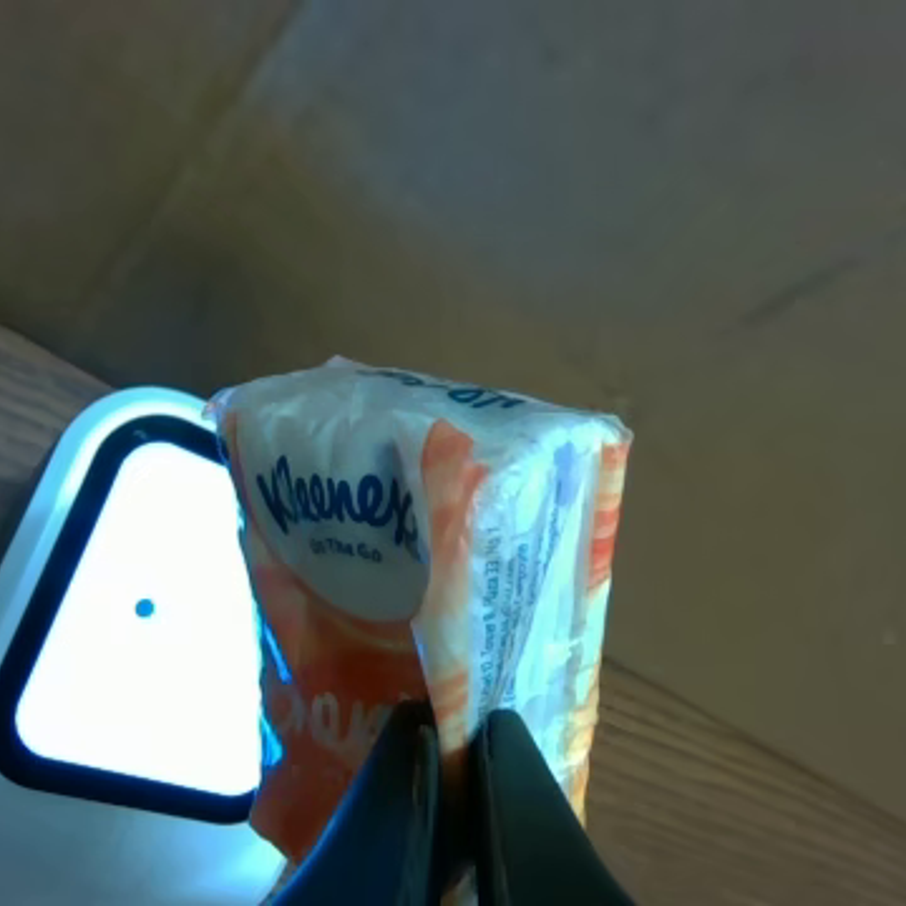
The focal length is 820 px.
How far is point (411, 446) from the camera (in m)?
0.088
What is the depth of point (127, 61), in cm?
19.7
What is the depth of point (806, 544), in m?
0.307
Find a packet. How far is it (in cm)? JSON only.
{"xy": [426, 486], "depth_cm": 8.6}
